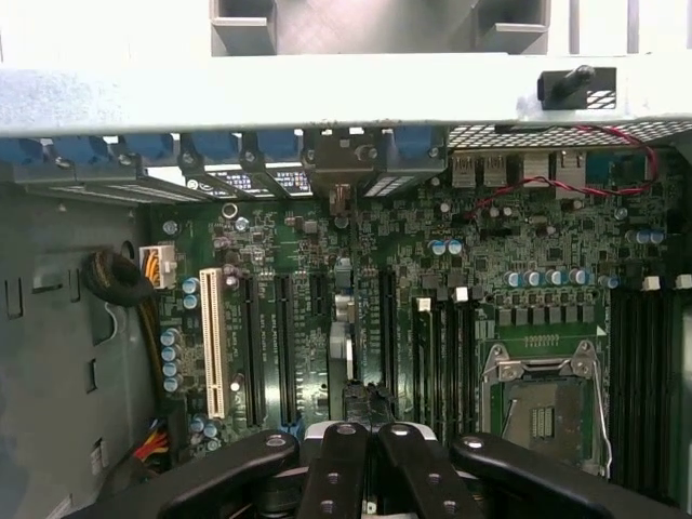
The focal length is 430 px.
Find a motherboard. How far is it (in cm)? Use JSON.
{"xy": [452, 296], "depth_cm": 24.5}
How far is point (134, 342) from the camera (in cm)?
23.5
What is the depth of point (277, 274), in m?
0.251
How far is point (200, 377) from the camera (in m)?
0.254
